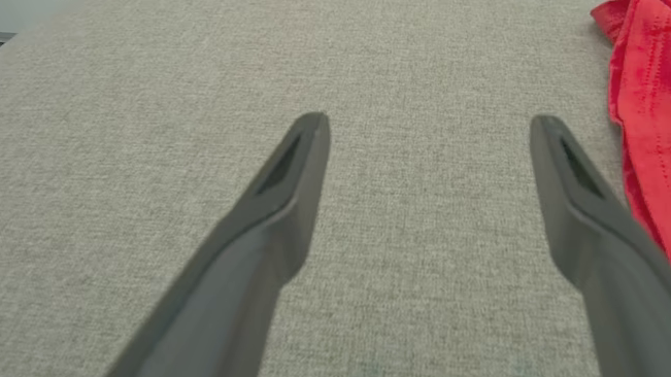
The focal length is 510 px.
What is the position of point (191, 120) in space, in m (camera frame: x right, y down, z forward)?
(-0.068, -0.034, 0.251)

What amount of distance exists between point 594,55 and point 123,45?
0.907 feet

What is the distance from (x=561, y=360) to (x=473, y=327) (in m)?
0.029

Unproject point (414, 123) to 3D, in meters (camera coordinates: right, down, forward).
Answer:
(0.037, -0.031, 0.232)

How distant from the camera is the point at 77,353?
0.181 metres

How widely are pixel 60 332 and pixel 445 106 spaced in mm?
174

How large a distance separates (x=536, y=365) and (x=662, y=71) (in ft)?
0.504

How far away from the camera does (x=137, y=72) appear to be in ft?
0.938

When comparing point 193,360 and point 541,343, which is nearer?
point 193,360

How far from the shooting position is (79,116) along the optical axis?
265 millimetres

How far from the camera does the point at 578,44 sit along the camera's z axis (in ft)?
0.868

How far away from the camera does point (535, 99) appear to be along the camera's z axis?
0.235 m

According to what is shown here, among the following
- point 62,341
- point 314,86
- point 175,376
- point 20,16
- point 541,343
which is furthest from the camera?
point 20,16

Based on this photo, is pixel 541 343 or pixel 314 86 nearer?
pixel 541 343

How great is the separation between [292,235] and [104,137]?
7.74 inches

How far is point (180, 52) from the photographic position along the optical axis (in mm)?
296

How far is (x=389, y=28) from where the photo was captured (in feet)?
0.960

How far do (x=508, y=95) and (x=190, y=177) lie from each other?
0.502ft

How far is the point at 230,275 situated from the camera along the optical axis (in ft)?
0.243

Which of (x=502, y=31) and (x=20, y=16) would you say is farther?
(x=20, y=16)

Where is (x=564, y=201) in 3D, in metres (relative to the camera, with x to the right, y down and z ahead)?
(0.037, 0.002, 0.078)

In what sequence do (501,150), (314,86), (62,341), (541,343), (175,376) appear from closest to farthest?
(175,376) → (541,343) → (62,341) → (501,150) → (314,86)

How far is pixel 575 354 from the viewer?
0.158m
